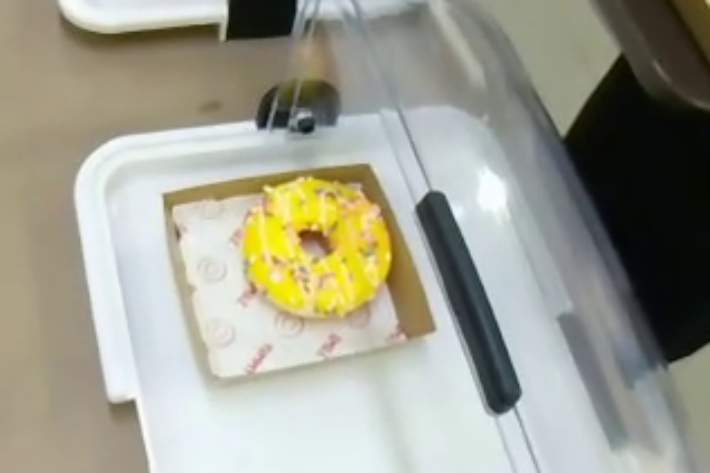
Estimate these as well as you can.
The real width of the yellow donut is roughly 9.2 cm.
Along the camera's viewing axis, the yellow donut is 48.6 cm out.
